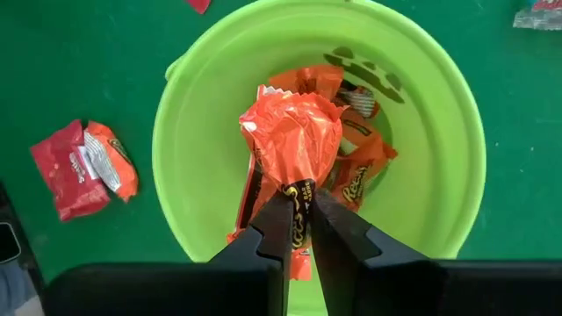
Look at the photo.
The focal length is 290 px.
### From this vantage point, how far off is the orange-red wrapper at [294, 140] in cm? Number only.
10.6

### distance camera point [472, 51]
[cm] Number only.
20.1

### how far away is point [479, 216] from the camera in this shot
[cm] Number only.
21.2

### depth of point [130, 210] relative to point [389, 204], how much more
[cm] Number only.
11.7

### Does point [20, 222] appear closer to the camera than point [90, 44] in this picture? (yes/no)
no

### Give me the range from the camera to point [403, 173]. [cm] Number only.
17.3

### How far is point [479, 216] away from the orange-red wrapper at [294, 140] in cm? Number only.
18.7

